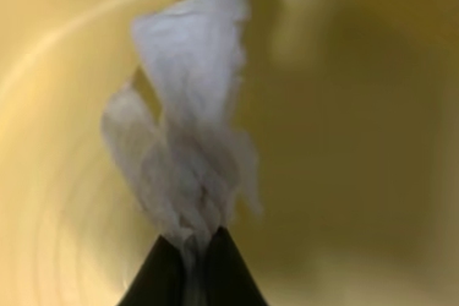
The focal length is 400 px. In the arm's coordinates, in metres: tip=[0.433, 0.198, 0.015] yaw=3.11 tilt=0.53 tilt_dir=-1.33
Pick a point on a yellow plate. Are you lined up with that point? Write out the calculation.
Yellow plate: pixel (411, 115)
Going straight down, the gripper lands at: (200, 240)
Offset right in the picture ≈ 0.059 m
Offset up in the picture ≈ 0.036 m
Picture right, in the arm's axes = (cos(yaw), sin(yaw)) = (cos(3.11), sin(3.11)) = (-1.000, 0.032)
Picture up, in the arm's axes = (-sin(yaw), cos(yaw)) = (-0.032, -1.000)
Move = offset right * picture right + offset up * picture up = 0.059 * (-1.000, 0.032) + 0.036 * (-0.032, -1.000) = (-0.060, -0.034) m
New position = tip + move = (0.433, 0.198) + (-0.060, -0.034) = (0.373, 0.164) m
Length of the move = sqrt((-0.060)^2 + (-0.034)^2) = 0.069 m
Lined up (within 0.02 m)? 0.069 >= 0.02, so no
